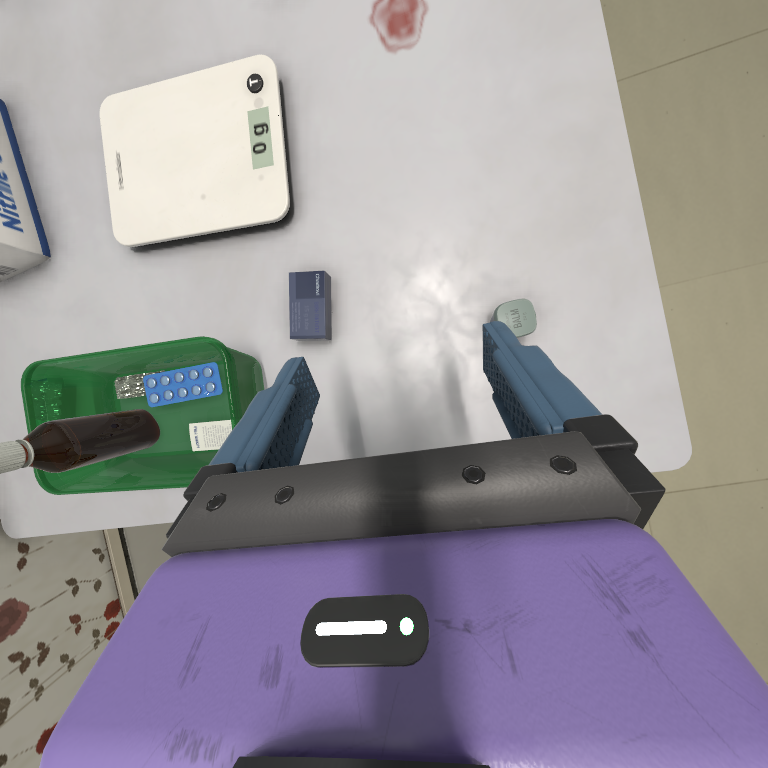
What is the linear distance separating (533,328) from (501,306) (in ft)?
0.113

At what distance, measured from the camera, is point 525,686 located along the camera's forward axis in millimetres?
33

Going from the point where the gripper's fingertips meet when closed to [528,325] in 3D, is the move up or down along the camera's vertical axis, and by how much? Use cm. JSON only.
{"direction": "up", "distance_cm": 4.1}

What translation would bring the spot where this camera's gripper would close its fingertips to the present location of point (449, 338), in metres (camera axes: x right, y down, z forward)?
(0.063, -0.036, 0.139)

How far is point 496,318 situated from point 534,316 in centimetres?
3.2

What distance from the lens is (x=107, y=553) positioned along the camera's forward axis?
507 millimetres

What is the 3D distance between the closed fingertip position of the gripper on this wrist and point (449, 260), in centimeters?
18.9

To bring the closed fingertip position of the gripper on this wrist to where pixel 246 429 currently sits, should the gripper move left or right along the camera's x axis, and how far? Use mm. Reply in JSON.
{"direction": "left", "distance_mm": 58}

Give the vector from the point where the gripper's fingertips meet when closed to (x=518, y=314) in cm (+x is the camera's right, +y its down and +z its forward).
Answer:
(11.6, -5.1, 9.7)

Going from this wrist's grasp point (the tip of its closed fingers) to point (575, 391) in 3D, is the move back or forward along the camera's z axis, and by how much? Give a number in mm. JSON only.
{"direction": "back", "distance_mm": 67}

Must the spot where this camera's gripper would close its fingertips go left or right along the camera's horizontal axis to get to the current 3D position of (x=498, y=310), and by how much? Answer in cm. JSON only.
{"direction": "right", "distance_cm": 9.9}

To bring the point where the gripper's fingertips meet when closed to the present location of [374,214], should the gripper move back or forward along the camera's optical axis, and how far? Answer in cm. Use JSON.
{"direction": "forward", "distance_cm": 14.4}

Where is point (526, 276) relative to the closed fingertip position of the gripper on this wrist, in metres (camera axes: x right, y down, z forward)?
(0.137, -0.096, 0.125)

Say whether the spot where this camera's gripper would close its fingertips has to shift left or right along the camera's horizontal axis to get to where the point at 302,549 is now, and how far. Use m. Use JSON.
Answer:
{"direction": "left", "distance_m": 0.021}

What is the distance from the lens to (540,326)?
0.278 meters

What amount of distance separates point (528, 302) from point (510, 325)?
0.082 feet

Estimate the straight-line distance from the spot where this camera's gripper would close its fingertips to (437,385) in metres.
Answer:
0.153

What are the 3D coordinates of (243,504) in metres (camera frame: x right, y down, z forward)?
(-0.033, 0.028, 0.065)

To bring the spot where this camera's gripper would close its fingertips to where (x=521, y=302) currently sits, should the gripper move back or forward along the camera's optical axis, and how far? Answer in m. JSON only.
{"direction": "forward", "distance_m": 0.096}

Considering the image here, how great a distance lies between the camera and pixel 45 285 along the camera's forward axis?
1.193 ft
